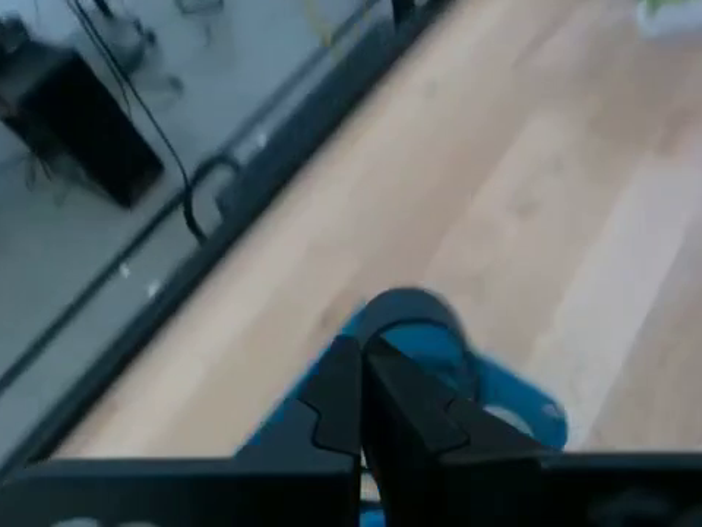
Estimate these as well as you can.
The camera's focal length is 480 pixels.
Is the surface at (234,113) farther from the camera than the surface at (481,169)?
yes

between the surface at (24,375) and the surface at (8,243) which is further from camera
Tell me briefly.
The surface at (8,243) is deeper.

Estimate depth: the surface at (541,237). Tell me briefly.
The depth is 1 foot.

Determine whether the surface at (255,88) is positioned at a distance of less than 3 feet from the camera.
no

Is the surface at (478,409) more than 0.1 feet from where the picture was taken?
yes

